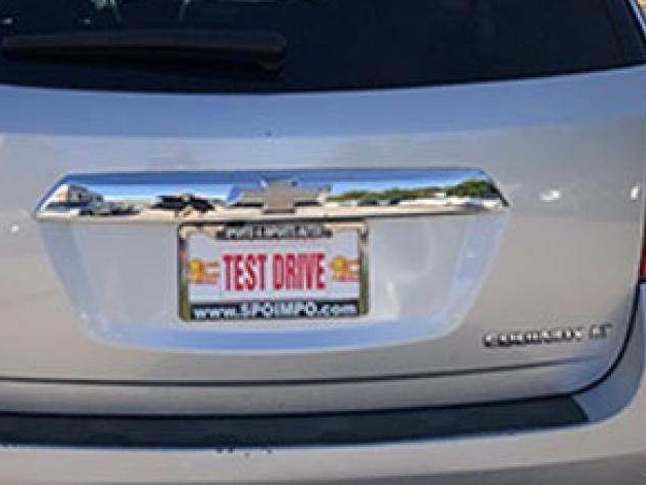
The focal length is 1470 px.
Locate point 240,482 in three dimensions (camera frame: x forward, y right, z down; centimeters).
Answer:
(270, -15, 44)

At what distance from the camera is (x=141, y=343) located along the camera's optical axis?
2.72 metres

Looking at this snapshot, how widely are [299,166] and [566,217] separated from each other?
0.54 meters

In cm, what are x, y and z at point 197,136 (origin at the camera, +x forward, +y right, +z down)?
(269, -23, -19)

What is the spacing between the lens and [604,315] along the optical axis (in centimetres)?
294

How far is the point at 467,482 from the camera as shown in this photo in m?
2.78

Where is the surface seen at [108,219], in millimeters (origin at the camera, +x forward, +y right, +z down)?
(2687, -393, -42)

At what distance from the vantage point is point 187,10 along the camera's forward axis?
10.3ft

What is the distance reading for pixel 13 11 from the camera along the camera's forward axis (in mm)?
2879

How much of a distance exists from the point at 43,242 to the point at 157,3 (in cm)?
80

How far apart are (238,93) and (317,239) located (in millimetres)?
311

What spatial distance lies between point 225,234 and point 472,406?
0.59 m

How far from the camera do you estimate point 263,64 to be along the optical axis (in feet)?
9.06

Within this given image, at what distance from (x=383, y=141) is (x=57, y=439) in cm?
82

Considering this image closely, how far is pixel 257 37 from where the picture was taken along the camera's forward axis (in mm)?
2778

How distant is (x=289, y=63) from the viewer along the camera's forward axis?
9.15 ft

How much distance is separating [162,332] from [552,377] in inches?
30.6

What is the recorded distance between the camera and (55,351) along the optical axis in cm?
271
